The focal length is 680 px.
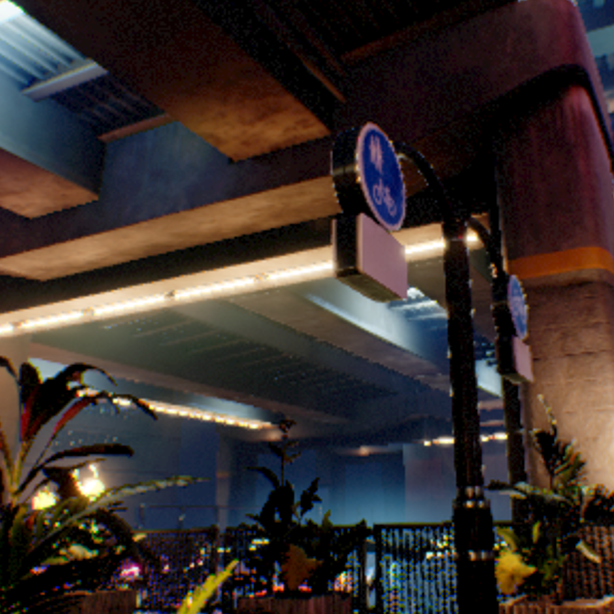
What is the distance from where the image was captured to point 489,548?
393cm

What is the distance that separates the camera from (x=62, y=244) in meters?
14.8

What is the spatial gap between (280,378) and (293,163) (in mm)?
28136

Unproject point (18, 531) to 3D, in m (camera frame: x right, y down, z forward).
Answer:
(-0.46, 0.36, 1.21)

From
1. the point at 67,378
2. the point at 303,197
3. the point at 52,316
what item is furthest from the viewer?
the point at 52,316

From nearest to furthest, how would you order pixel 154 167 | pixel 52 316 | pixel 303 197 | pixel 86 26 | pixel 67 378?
pixel 67 378 < pixel 86 26 < pixel 303 197 < pixel 154 167 < pixel 52 316

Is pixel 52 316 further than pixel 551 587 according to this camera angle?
Yes

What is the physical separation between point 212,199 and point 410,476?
44772 mm

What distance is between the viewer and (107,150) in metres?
14.8

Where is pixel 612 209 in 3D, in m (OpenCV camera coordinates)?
(5.37, -1.72, 11.28)

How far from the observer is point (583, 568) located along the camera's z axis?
853cm

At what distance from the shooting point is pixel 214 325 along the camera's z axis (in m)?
29.5

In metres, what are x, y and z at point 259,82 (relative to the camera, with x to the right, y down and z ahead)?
(-0.69, -3.49, 10.48)

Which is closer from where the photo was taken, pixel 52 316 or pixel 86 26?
pixel 86 26

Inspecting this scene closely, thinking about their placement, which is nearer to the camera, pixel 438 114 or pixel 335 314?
pixel 438 114

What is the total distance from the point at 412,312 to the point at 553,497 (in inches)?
799

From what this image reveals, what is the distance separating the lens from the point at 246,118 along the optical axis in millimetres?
11474

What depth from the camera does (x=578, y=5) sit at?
3088 centimetres

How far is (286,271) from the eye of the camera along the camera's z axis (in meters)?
14.3

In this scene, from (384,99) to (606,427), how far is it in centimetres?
632

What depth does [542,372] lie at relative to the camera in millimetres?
9404

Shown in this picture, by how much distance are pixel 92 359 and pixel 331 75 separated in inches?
787

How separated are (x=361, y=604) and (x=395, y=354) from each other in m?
19.3
